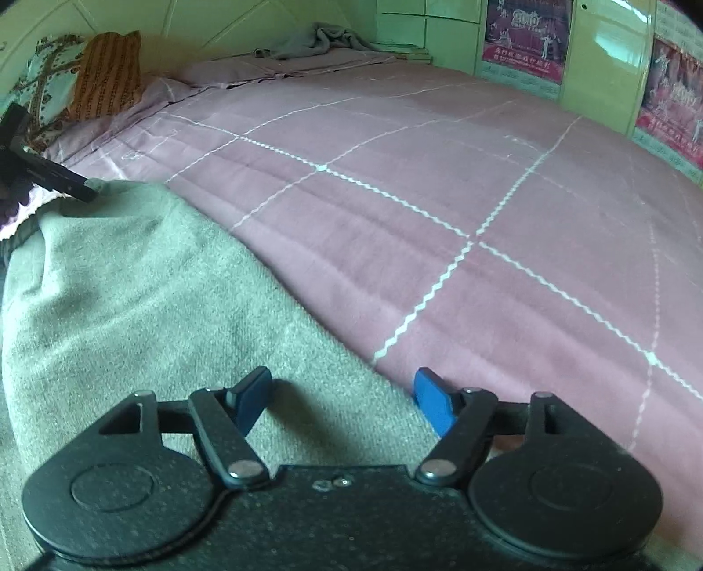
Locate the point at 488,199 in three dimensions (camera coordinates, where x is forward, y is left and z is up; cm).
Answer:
(27.8, -13.1, 9.6)

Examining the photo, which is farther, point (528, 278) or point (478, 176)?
point (478, 176)

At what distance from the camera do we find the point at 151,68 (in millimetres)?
644

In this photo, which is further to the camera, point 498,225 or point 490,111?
point 490,111

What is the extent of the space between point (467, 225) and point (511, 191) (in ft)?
0.303

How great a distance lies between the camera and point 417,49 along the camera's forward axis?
3.937ft

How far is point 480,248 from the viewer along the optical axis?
0.762 ft

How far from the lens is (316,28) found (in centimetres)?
85.1

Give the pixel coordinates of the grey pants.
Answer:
(131, 286)

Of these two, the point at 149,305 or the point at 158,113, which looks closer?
the point at 149,305

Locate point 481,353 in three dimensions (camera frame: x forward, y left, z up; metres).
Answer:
(0.174, -0.075, -0.029)

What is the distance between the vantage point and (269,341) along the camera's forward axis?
0.176m

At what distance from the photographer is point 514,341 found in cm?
17.8

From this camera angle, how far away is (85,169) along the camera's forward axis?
1.329ft

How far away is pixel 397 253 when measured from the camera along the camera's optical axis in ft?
0.757

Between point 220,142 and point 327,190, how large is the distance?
215 millimetres

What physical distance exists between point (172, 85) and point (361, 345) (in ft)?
2.685

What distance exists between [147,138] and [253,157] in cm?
28.7
